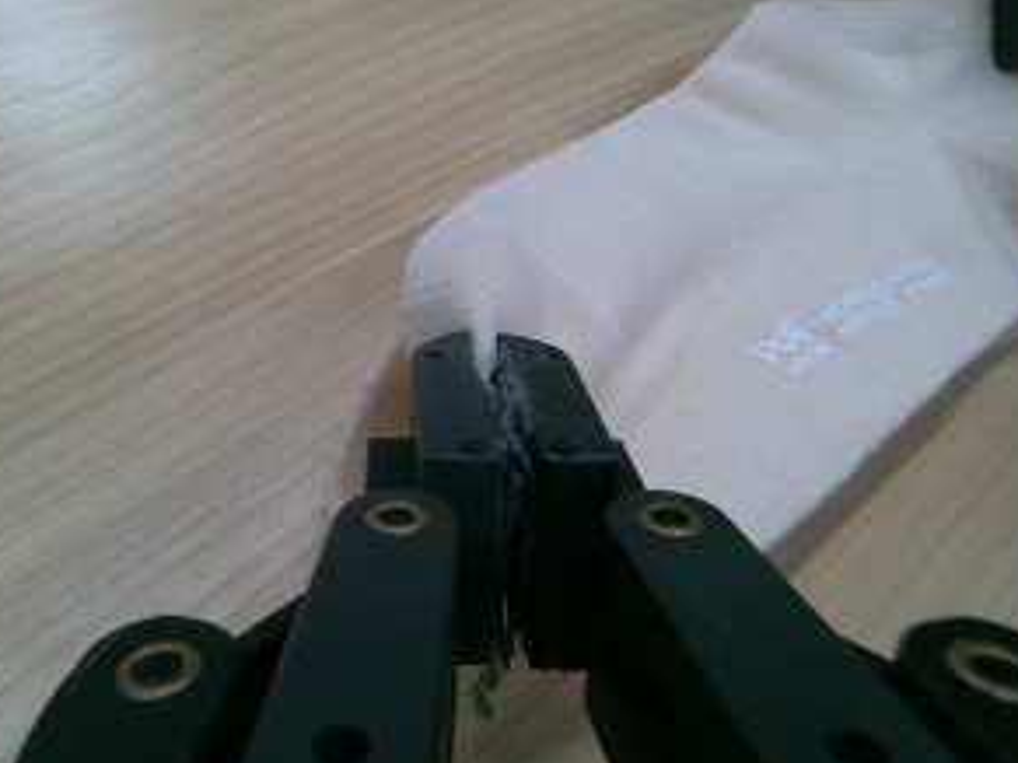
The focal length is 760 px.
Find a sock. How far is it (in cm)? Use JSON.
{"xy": [844, 215], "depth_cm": 16.7}
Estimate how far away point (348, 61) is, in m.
0.19
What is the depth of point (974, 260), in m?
0.17
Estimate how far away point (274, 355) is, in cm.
14.4
